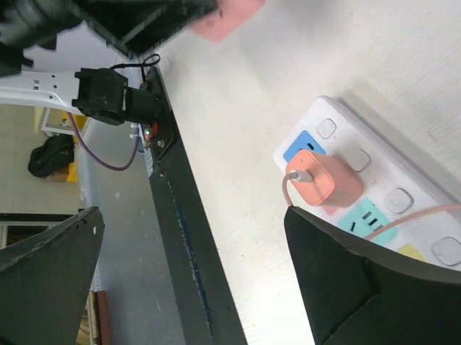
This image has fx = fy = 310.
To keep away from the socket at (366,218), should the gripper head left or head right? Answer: left
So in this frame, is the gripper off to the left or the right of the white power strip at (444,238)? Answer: left
